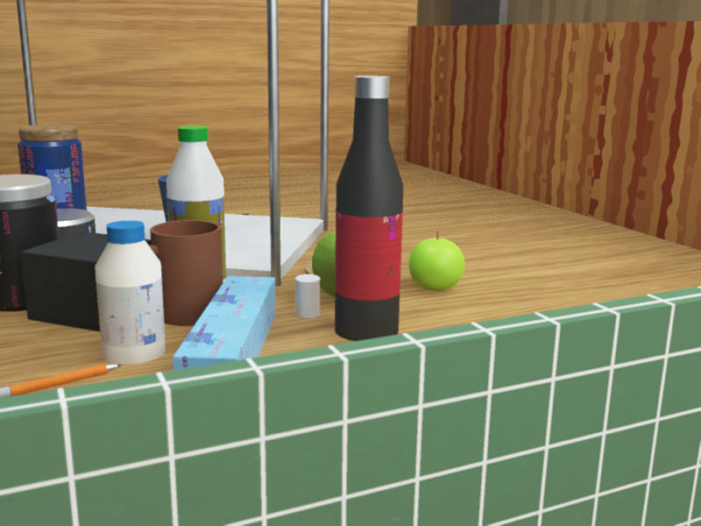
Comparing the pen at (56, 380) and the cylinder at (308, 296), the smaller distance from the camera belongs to the pen.
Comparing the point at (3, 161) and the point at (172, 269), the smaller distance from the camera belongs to the point at (172, 269).
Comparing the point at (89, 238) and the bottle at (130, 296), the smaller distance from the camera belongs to the bottle at (130, 296).
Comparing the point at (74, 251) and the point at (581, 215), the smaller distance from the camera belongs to the point at (74, 251).
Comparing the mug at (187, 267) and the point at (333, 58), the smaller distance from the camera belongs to the mug at (187, 267).
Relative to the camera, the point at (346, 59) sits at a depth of 161 centimeters.
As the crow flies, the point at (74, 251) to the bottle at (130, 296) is 13 centimeters.
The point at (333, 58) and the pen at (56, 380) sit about 115 centimeters from each other.
